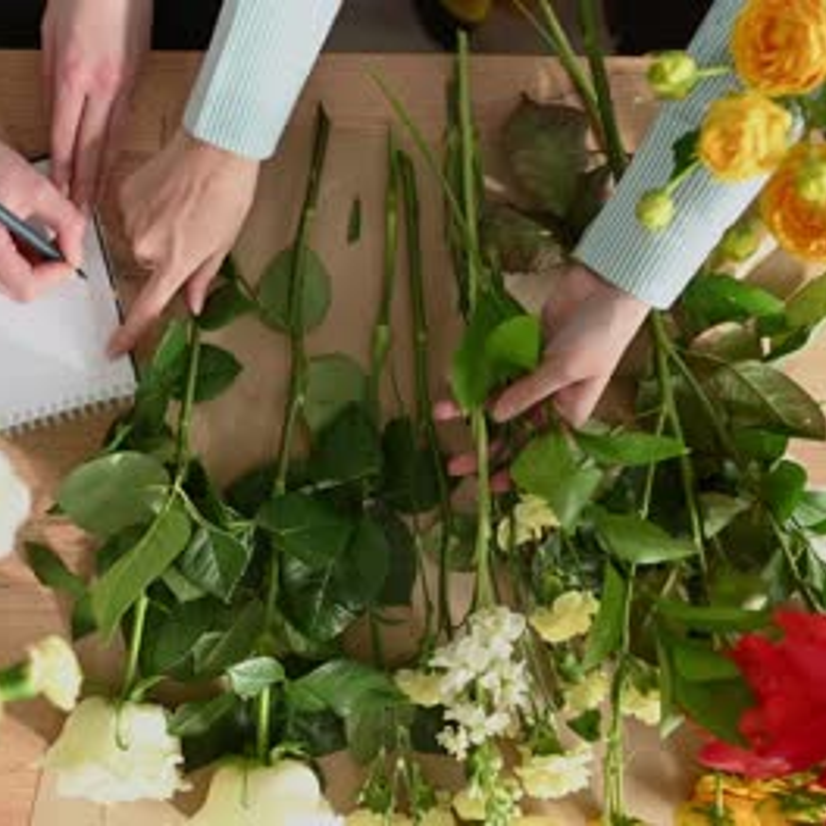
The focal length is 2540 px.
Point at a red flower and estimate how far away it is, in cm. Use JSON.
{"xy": [799, 696], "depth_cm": 142.8}
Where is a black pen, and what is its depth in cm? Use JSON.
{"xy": [1, 217], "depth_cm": 176.7}
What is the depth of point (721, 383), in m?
1.759
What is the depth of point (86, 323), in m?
1.812
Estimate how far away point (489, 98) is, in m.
1.819
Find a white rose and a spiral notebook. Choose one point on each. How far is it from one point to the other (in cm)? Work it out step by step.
White rose: at (117, 755), depth ≈ 168.1 cm
Spiral notebook: at (17, 336), depth ≈ 180.8 cm
Gap across the image ≈ 29.1 cm
Depth gap = 180.8 - 168.1 = 12.7 cm
Straight-line distance = √(gap across the image² + depth gap²) = √(29.1² + 12.7²) = 31.8 cm
